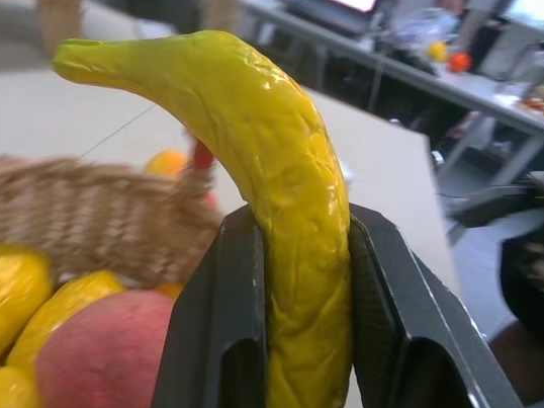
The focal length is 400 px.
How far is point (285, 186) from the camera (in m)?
0.079
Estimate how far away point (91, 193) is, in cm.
23.9
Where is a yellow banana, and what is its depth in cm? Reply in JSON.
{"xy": [268, 196], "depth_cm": 8.0}
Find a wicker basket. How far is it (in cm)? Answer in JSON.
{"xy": [81, 221], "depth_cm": 24.4}
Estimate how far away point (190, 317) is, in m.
0.062
